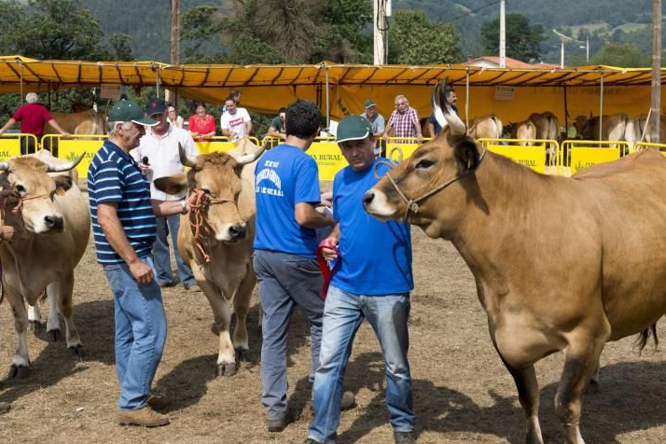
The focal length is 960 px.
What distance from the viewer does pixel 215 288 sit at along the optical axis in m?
8.07

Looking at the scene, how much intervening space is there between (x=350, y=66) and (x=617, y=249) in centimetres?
1880

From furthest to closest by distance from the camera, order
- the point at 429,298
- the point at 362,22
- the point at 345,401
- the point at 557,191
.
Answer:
the point at 362,22, the point at 429,298, the point at 345,401, the point at 557,191

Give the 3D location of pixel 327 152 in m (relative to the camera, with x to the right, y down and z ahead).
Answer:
(-0.12, -1.57, 21.67)

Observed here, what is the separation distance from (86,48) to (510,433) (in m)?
70.7

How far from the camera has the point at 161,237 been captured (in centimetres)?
1087

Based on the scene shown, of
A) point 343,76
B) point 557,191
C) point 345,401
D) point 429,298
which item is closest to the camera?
point 557,191

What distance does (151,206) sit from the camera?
6522 millimetres

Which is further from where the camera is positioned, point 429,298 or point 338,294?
point 429,298

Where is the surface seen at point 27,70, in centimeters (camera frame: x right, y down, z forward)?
(-776, -385, 2400)

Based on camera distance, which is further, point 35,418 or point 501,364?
point 501,364

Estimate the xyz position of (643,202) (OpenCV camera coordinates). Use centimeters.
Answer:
(195, -12, 614)

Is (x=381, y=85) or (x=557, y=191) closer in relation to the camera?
(x=557, y=191)

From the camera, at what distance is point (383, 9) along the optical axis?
1039 inches

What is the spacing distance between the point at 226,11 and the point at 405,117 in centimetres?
5243

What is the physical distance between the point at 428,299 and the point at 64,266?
4114 mm

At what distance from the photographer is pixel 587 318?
5393 mm

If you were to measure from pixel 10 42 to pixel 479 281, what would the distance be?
7303cm

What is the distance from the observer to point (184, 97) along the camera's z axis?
2846 cm

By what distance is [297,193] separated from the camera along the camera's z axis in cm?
619

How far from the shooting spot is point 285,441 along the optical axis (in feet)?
20.4

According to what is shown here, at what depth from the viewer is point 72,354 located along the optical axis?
331 inches

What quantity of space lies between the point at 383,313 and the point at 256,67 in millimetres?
18591
